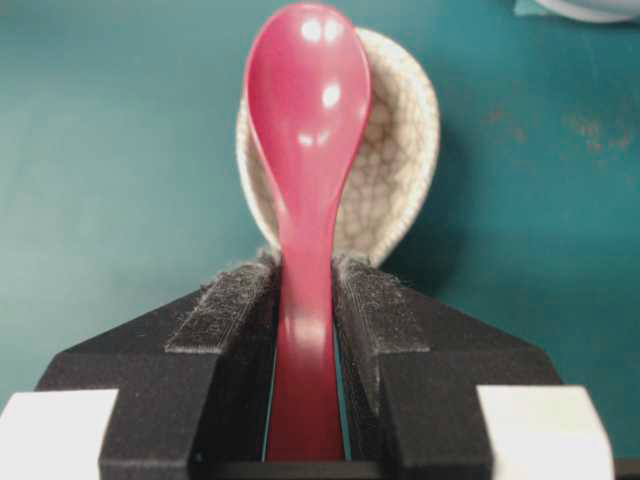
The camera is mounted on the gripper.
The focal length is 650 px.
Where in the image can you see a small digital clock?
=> Can't see any small digital clock.
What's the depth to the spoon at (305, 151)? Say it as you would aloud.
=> Eighteen centimetres.
